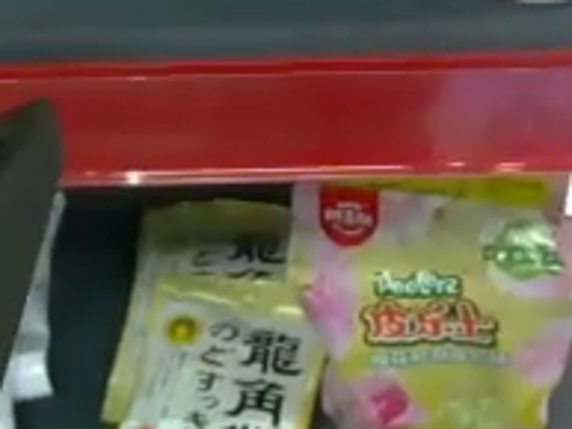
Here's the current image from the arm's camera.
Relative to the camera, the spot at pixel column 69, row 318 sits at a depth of 0.75m.
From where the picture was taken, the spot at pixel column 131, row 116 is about 0.31m away.
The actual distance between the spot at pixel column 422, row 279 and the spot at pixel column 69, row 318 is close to 0.31m.
